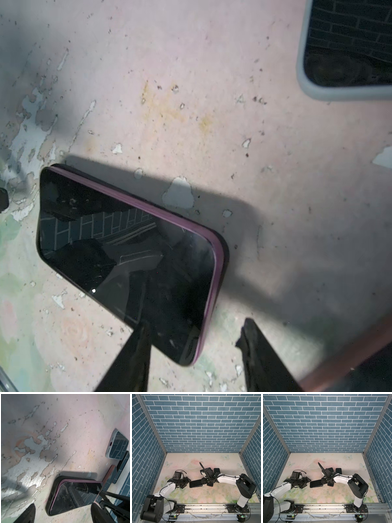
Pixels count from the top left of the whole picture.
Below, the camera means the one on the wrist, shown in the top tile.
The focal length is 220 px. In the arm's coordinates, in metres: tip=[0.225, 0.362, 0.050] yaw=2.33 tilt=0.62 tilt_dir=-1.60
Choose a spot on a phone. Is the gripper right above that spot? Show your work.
Phone: pixel (124, 251)
Going straight down, the gripper lands at: (205, 312)
Error right in the image ≈ -0.052 m
Error up in the image ≈ 0.023 m
Image right, in the arm's axes = (cos(yaw), sin(yaw)) = (cos(2.33), sin(2.33)) = (-0.688, 0.725)
Image up, in the arm's axes = (-sin(yaw), cos(yaw)) = (-0.725, -0.688)
Move = error right × image right + error up × image up = -0.052 × (-0.688, 0.725) + 0.023 × (-0.725, -0.688) = (0.019, -0.054) m
New position = tip + move = (0.225, 0.362) + (0.019, -0.054) = (0.244, 0.308) m
Distance to move = √(0.019² + (-0.054)²) = 0.057 m
Lined up (within 0.02 m)? 0.057 ≥ 0.02, so no
